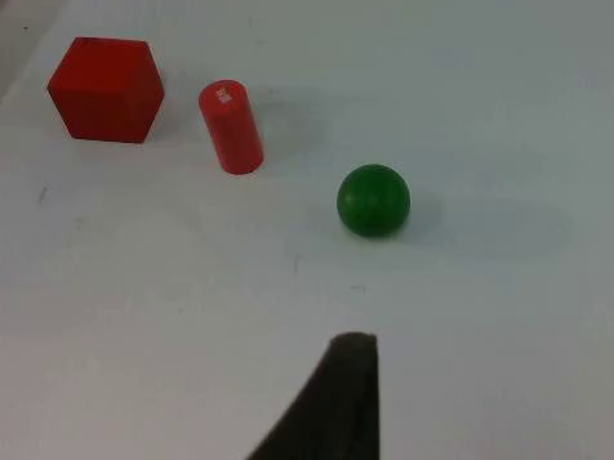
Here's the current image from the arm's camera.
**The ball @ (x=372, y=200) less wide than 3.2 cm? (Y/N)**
N

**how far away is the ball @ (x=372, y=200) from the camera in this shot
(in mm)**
About 449 mm

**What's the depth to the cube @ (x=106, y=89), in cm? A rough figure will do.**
About 49 cm

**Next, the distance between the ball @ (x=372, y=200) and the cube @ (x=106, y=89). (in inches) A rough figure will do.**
About 7 in

